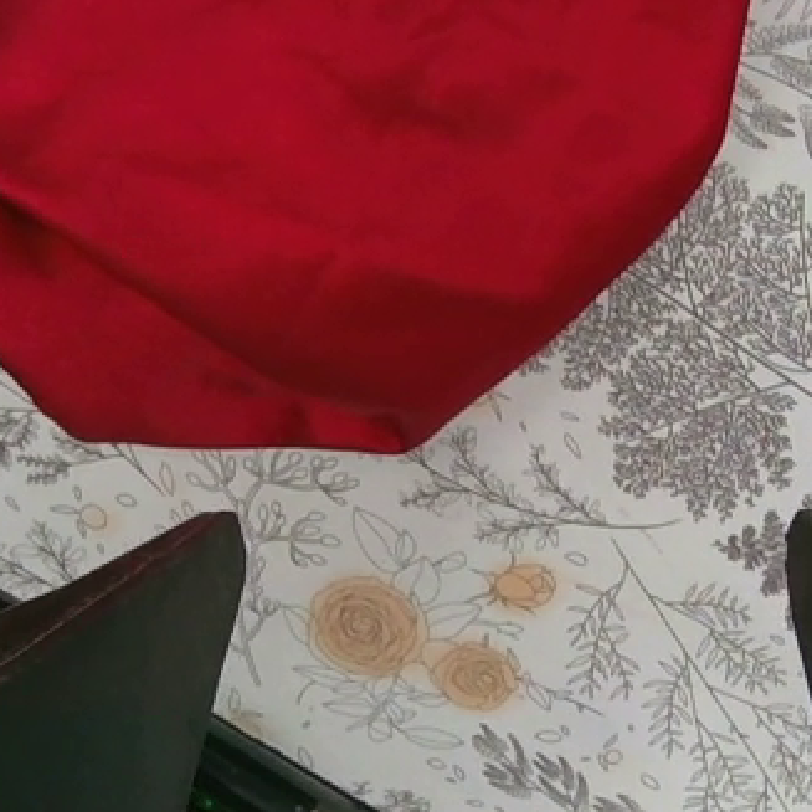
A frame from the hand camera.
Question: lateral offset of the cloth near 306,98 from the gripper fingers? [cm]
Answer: 4.9 left

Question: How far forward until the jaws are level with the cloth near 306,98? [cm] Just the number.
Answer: 11.9

